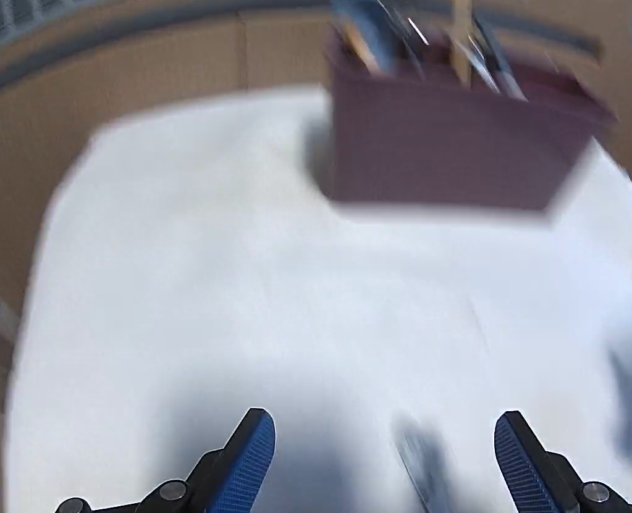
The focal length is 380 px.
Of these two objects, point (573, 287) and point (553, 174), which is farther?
point (553, 174)

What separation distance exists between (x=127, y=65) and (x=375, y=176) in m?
0.290

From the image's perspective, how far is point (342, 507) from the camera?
11.2 centimetres

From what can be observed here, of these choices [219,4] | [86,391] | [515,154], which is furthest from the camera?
[219,4]

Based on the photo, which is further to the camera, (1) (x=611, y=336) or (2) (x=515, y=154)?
(2) (x=515, y=154)

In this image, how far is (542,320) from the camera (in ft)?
0.544

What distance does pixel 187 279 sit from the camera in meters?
0.181

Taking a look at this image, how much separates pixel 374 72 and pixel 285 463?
0.184m

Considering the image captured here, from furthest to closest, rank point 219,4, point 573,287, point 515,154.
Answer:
point 219,4 → point 515,154 → point 573,287

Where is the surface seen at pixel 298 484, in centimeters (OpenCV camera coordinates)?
(-0.9, 8.1, 11.9)

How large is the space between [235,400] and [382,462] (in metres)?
0.062

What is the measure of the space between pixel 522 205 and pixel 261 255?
17.8 cm

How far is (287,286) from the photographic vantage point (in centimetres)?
17.7

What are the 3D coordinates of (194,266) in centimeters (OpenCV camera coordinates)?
(-6.1, 0.4, 18.6)

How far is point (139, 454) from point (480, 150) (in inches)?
9.36

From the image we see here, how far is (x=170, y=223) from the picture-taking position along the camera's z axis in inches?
8.22

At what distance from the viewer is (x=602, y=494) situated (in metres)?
0.049

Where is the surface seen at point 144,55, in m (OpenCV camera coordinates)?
(-0.178, -0.204, 0.316)

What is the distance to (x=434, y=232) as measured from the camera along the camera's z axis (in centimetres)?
20.2

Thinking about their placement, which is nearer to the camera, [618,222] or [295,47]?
[618,222]

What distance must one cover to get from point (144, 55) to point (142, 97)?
0.047 metres

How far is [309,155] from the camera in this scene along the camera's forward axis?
0.824 ft

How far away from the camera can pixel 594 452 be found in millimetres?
118
